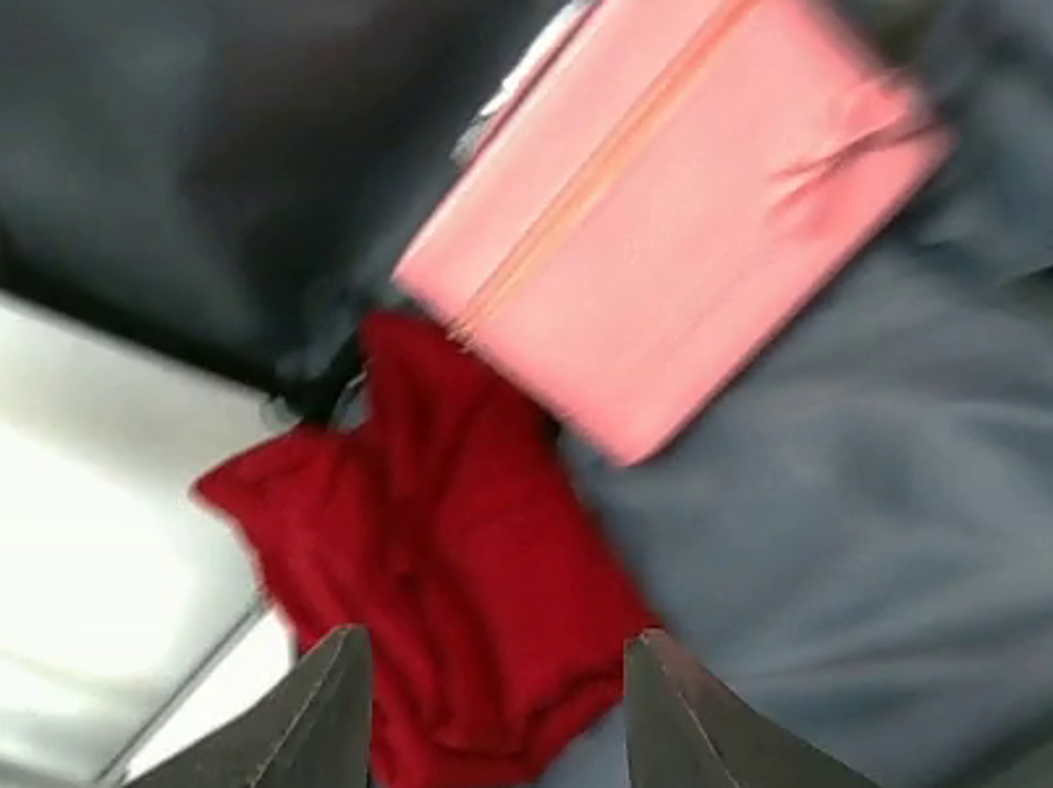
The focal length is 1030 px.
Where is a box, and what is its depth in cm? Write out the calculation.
Pixel: (669, 174)
Edge pixels: (493, 361), (834, 14)
Size in pixels = √((834 - 493)² + (361 - 14)²) = 487 px
True size ≈ 19.4 cm
Distance from the camera = focal length · true size / size in pixels = 1030 · 19.4 / 487 = 41.0 cm
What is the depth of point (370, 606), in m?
0.456
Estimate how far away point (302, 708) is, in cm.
10.7
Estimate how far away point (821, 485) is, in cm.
40.3
